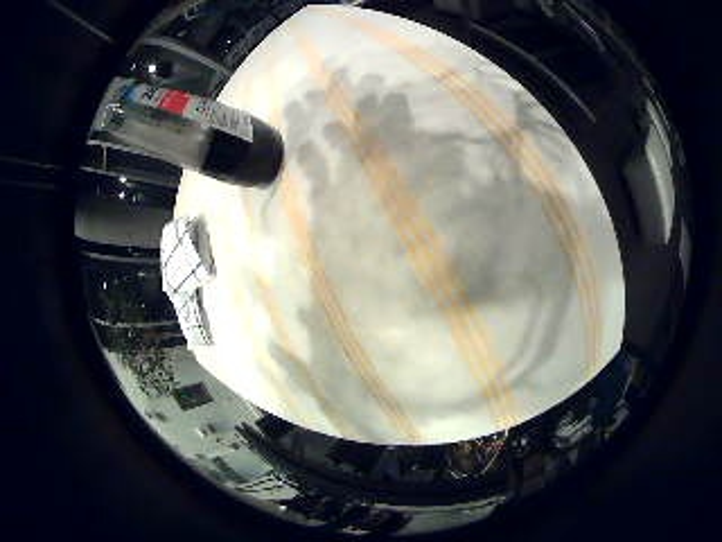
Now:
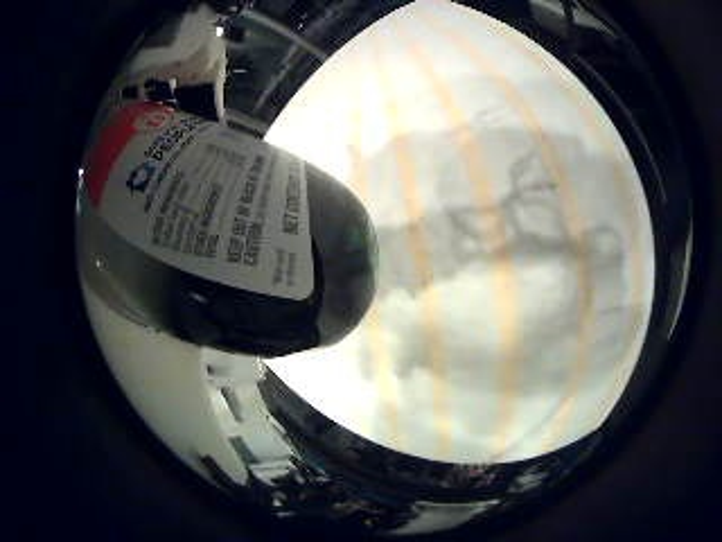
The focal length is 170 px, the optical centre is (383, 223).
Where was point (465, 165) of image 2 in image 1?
[268, 112]
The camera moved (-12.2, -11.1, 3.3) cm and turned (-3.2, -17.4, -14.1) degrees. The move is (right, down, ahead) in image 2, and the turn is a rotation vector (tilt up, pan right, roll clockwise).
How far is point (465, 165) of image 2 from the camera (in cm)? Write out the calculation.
Same point in image 1: (268, 112)
Lens distortion: too large to triangulate
Depth by eye ≈ 13.8 cm
